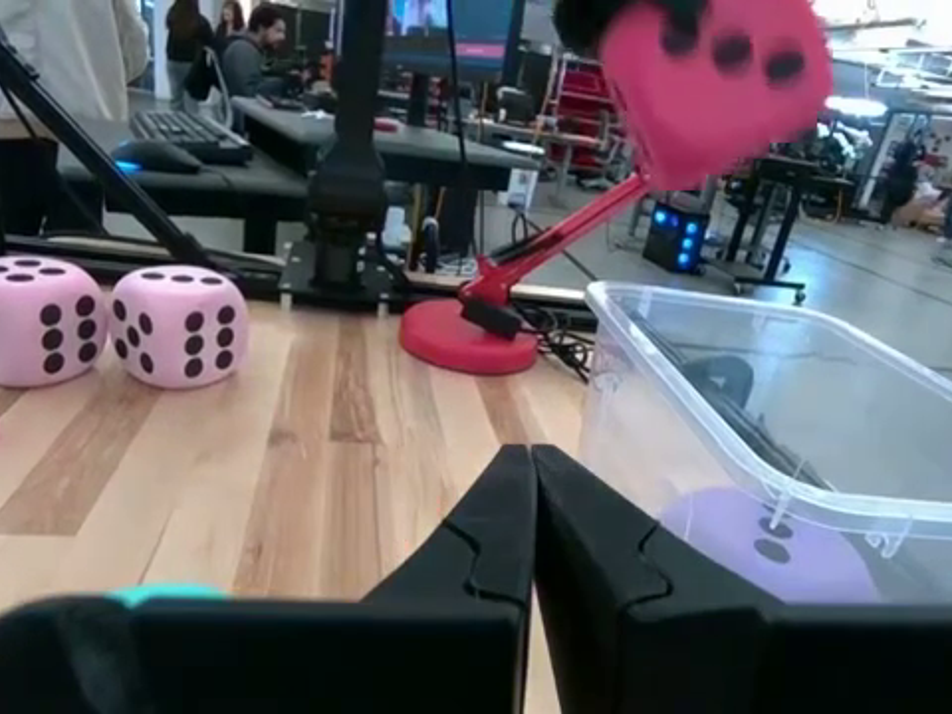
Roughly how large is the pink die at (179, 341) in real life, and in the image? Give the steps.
True span ≈ 9.8 cm
Endpoints: (179, 266), (179, 387)
Apparent span = 387 - 266 = 121 px
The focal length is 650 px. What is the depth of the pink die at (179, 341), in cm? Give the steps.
Depth = focal length · true span / apparent span = 650 · 9.8 / 121 = 52.6 cm
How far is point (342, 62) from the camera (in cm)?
63.7
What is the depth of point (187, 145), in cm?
104.7
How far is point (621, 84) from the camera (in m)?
0.298
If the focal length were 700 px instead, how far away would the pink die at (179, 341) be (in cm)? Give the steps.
Depth = focal length · true span / apparent span = 700 · 9.8 / 121 = 56.7 cm
